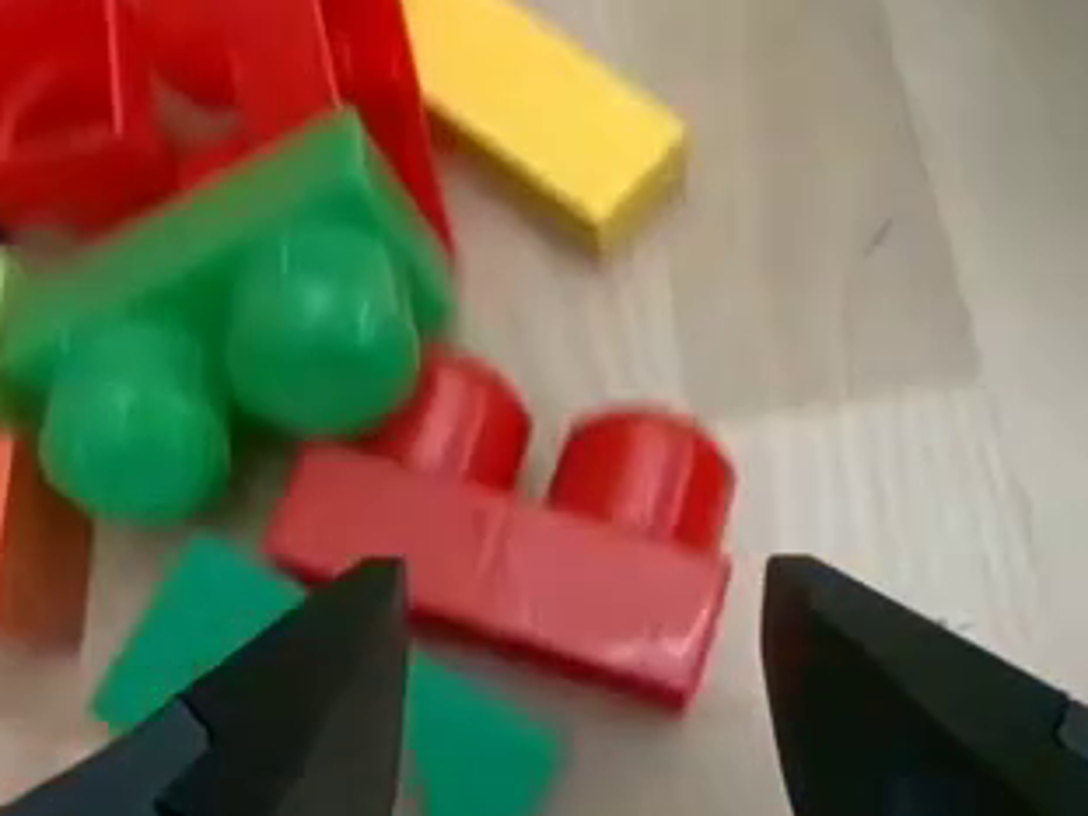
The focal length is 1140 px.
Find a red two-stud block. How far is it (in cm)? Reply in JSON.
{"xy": [509, 530], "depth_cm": 15.6}
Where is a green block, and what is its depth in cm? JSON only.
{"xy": [225, 327], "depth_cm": 16.6}
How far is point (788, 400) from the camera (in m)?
0.189
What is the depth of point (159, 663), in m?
0.156
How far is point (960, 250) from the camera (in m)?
0.193
